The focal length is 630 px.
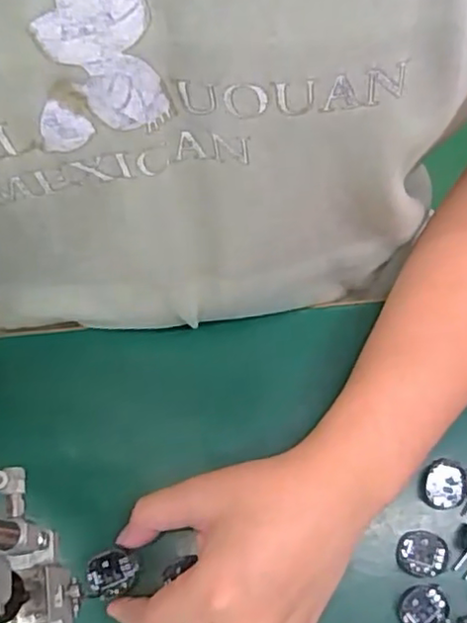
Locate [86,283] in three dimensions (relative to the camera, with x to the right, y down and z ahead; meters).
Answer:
(-0.075, -0.012, 0.345)

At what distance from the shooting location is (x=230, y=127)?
0.256 m

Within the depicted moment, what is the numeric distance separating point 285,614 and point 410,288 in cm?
19.0

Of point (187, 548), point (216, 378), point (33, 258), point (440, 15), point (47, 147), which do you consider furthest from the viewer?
point (216, 378)

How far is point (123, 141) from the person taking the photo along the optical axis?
258 mm

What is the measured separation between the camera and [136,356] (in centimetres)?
40.3

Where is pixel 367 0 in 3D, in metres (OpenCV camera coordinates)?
(0.045, -0.099, 0.216)

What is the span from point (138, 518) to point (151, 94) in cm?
21.8

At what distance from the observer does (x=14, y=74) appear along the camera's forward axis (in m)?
0.231

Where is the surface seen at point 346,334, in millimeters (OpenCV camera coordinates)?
(69, 15, 373)

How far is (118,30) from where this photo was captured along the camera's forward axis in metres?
0.220

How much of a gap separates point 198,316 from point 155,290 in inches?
1.62

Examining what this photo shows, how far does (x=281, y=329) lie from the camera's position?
1.286 ft

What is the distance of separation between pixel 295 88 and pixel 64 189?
0.103 m

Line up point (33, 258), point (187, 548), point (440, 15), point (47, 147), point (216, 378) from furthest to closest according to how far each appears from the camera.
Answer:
1. point (216, 378)
2. point (187, 548)
3. point (33, 258)
4. point (47, 147)
5. point (440, 15)

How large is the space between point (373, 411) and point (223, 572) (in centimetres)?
11.0

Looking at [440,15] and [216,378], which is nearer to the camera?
[440,15]

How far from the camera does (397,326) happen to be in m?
0.344

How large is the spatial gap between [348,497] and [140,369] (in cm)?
15.4

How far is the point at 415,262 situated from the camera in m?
0.368

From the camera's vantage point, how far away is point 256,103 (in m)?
0.245

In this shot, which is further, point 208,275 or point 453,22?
point 208,275

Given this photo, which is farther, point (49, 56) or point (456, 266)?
point (456, 266)
